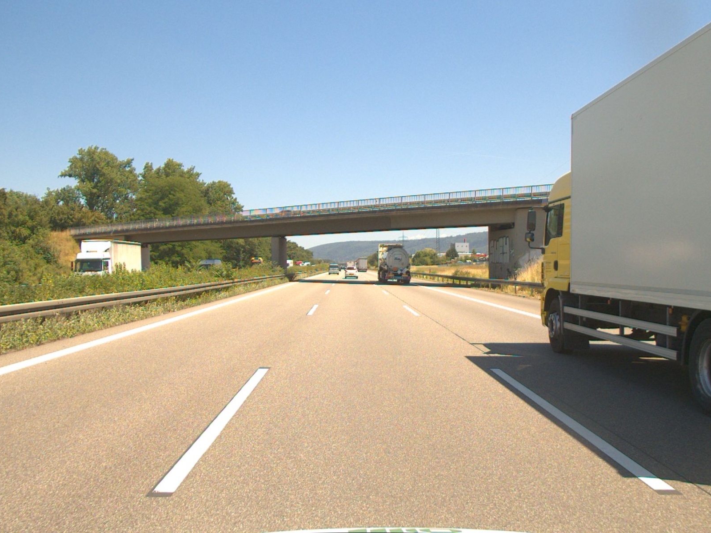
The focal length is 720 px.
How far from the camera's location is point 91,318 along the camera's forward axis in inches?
651

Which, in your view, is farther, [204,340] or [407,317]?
[407,317]

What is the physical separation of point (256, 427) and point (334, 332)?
10.0 metres

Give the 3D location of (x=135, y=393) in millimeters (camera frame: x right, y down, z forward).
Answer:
(-2618, 1442, 8589)

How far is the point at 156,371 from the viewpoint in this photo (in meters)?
10.4

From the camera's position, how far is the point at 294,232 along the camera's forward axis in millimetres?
74019

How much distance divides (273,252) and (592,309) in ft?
216

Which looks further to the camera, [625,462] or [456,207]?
[456,207]

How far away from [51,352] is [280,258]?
2484 inches

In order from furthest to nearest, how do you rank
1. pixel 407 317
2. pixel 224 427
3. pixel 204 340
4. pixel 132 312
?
pixel 407 317 → pixel 132 312 → pixel 204 340 → pixel 224 427

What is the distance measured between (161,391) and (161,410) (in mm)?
1186

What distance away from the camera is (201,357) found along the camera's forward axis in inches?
472

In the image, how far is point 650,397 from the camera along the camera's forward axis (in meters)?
8.51

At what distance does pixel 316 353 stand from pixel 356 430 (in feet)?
19.3

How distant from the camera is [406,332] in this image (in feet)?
55.5

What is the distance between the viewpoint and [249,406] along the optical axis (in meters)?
7.90

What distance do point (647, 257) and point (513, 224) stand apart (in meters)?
50.8

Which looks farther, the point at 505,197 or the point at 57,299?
the point at 505,197

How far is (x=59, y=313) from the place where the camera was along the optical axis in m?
15.5

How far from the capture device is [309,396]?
28.1 feet

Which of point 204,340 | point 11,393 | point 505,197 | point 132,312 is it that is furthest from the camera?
point 505,197

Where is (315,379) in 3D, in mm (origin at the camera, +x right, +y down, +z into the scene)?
(-536, 1463, 9733)

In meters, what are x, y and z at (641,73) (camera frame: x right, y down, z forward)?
(3.71, -2.39, 9.24)
